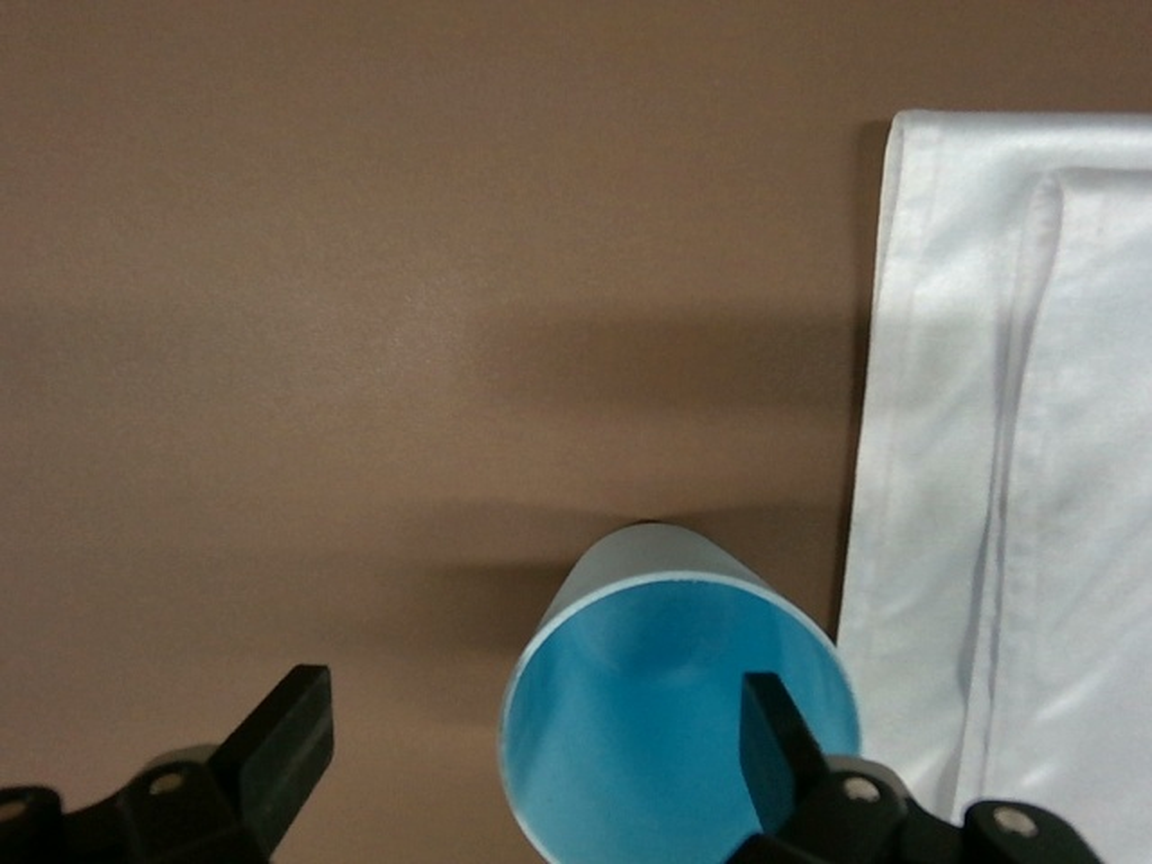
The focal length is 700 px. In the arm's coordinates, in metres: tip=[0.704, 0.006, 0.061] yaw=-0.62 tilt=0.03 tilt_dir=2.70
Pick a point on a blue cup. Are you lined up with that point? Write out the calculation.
Blue cup: at (621, 701)
Spot straight below the gripper: (537, 703)
Offset right in the picture ≈ 0.021 m
Offset up in the picture ≈ -0.024 m
Picture right, in the arm's axes = (cos(yaw), sin(yaw)) = (cos(-0.62), sin(-0.62)) = (0.814, -0.581)
Picture up, in the arm's axes = (-sin(yaw), cos(yaw)) = (0.581, 0.814)
Move = offset right × picture right + offset up × picture up = 0.021 × (0.814, -0.581) + (-0.024) × (0.581, 0.814) = (0.003, -0.032) m
Goal = tip + move = (0.704, 0.006) + (0.003, -0.032) = (0.707, -0.026) m
Length of the move = √(0.003² + (-0.032)²) = 0.032 m
Lined up (within 0.02 m)? 0.032 ≥ 0.02, so no
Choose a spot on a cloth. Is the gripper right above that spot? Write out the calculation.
Cloth: at (998, 612)
Spot straight below the gripper: (537, 703)
Offset right in the picture ≈ 0.140 m
Offset up in the picture ≈ -0.001 m
Picture right, in the arm's axes = (cos(yaw), sin(yaw)) = (cos(-0.62), sin(-0.62)) = (0.814, -0.581)
Picture up, in the arm's axes = (-sin(yaw), cos(yaw)) = (0.581, 0.814)
Move = offset right × picture right + offset up × picture up = 0.140 × (0.814, -0.581) + (-0.001) × (0.581, 0.814) = (0.113, -0.082) m
Goal = tip + move = (0.704, 0.006) + (0.113, -0.082) = (0.817, -0.076) m
Length of the move = √(0.113² + (-0.082)²) = 0.140 m
Lined up (within 0.02 m)? 0.140 ≥ 0.02, so no
